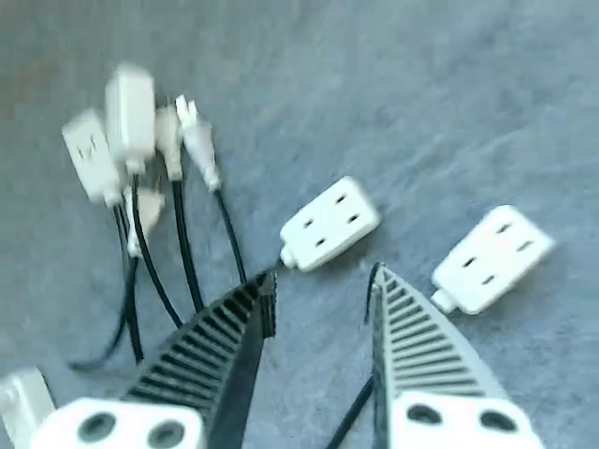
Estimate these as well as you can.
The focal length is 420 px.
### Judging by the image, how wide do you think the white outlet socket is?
3 cm

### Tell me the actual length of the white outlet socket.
6 cm

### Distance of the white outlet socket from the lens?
22 cm

